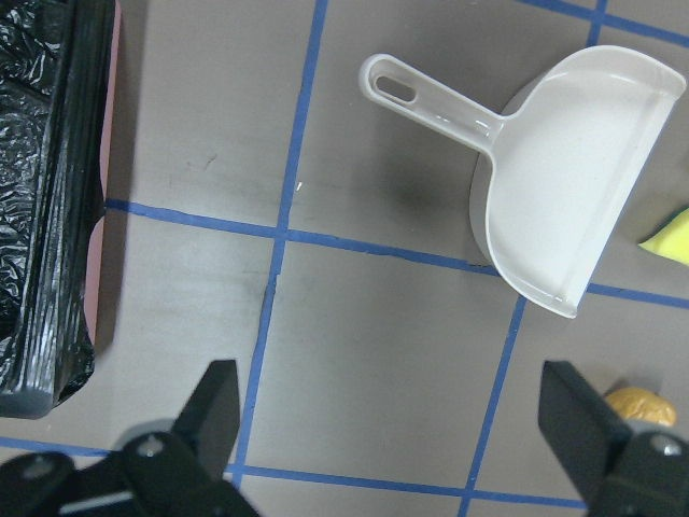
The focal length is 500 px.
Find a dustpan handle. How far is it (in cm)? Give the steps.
Location: (389, 81)
Endpoints: (360, 67), (495, 135)
Size in pixels = sqrt((495 - 360)^2 + (135 - 67)^2) = 151 px
Actual size ≈ 13.2 cm
Distance = focal length * actual size / size in pixels = 500 * 13.2 / 151 = 43.7 cm
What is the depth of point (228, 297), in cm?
44.9
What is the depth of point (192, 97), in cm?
41.4
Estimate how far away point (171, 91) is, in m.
0.412
